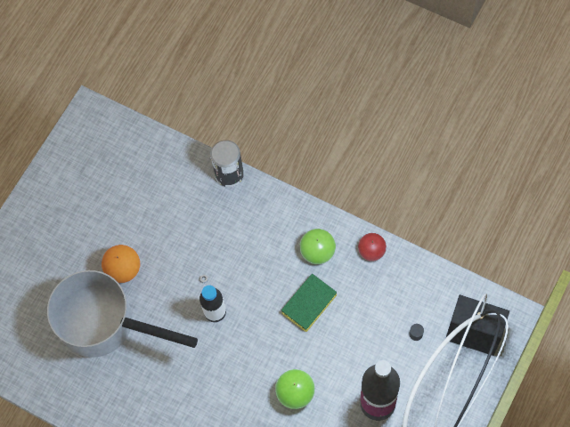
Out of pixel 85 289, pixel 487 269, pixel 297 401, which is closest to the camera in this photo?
pixel 297 401

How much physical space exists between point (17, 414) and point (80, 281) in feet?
2.776

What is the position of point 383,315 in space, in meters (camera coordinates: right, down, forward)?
(0.214, 0.222, 2.679)

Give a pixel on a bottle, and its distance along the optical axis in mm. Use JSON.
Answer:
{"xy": [379, 390], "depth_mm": 2399}

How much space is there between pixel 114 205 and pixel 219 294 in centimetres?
37.4

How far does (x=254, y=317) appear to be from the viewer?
2688 mm

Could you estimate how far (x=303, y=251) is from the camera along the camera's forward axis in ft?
8.805

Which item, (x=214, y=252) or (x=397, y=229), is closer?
(x=214, y=252)

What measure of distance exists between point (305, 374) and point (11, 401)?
25.07 inches

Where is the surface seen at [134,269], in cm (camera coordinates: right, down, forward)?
(-32.7, 12.1, 268.1)

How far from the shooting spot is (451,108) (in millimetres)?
3658

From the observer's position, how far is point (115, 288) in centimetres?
269.8

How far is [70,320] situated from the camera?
2.697 m

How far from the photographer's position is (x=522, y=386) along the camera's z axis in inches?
131.73

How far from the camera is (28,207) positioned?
2.804 metres

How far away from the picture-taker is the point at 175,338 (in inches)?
100.64

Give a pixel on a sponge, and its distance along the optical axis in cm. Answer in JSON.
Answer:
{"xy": [309, 302], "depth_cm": 266.9}

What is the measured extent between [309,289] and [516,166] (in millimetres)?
1135
